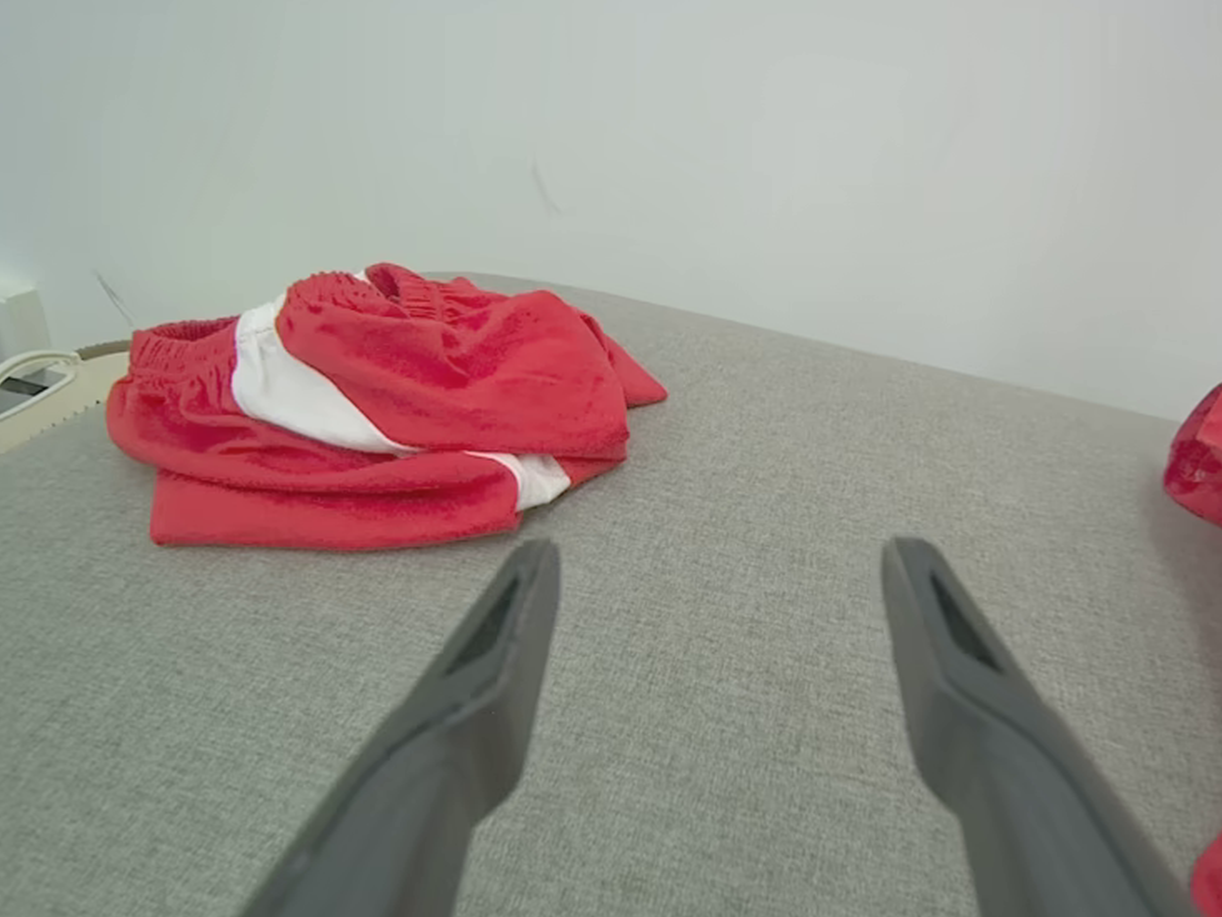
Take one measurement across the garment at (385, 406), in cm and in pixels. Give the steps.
True size ≈ 18.3 cm
Edges: (107, 406), (629, 406)
Size in the image = 629 - 107 = 522 px
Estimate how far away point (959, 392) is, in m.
0.42
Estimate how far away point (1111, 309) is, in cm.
57.9
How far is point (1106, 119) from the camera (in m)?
0.53
